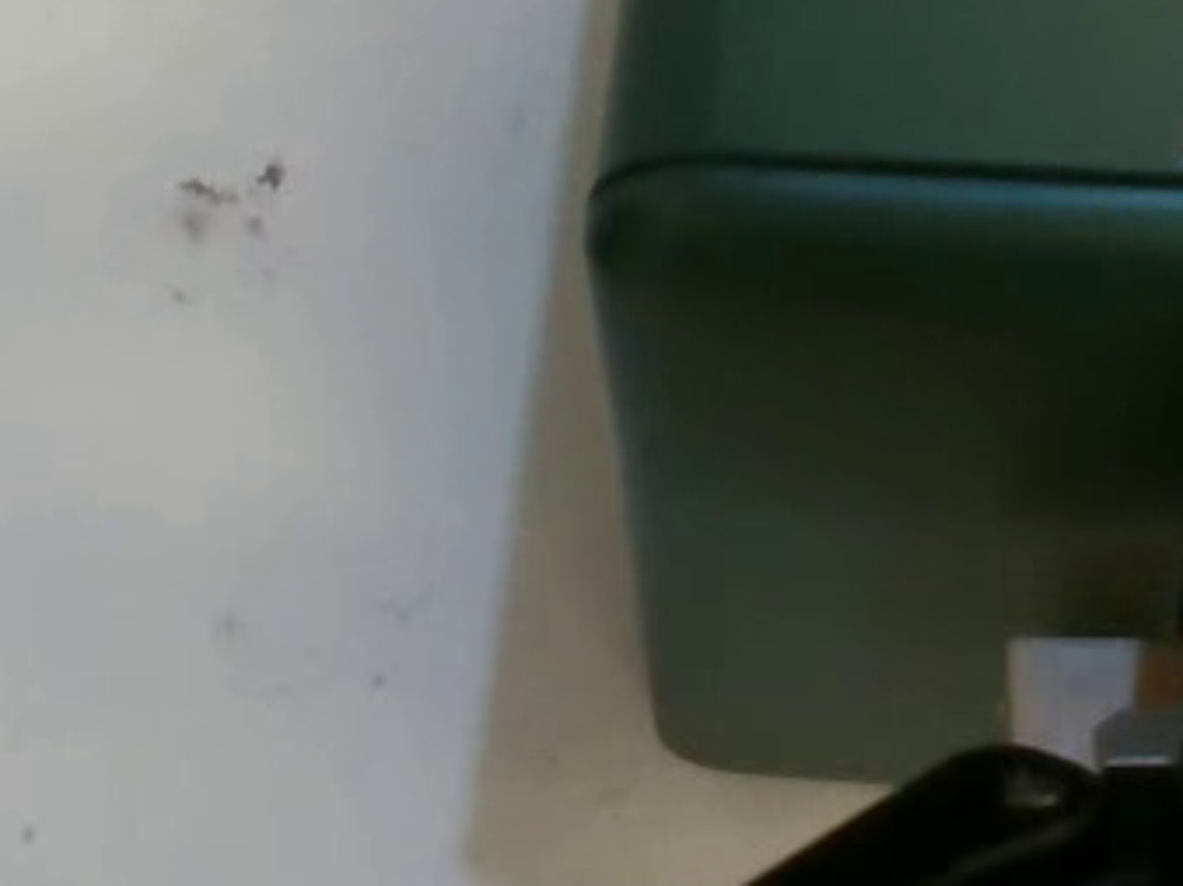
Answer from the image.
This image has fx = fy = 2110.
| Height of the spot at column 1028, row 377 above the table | 14.8cm |
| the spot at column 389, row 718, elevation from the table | 0.0cm |
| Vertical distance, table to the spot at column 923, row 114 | 16.7cm |
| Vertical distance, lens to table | 31.0cm |
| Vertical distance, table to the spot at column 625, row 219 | 16.1cm |
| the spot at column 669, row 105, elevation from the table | 16.5cm |
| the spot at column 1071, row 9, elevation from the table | 16.8cm |
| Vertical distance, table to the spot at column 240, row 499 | 0.0cm |
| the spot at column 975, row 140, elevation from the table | 16.8cm |
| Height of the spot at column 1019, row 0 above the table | 16.8cm |
